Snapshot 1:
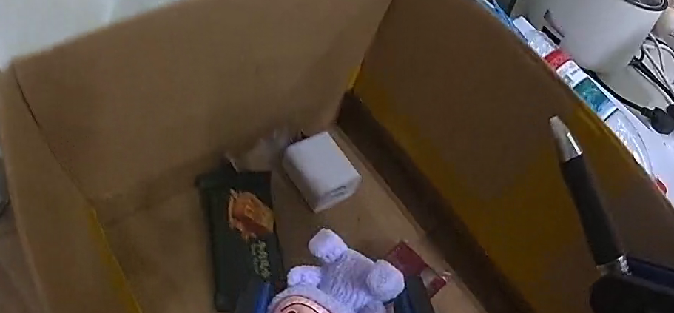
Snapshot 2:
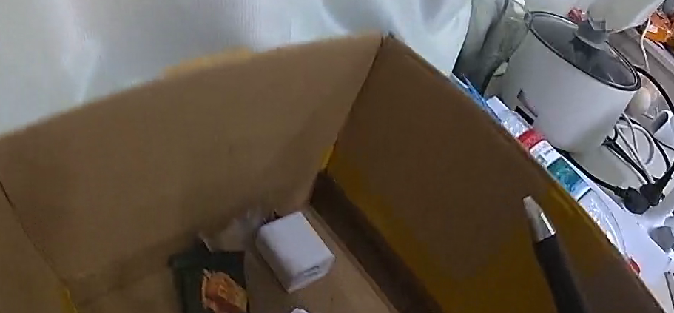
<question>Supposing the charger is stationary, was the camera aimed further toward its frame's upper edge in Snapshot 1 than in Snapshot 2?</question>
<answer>No</answer>
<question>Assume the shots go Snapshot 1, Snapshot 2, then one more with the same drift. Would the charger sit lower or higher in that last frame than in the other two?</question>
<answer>Lower</answer>
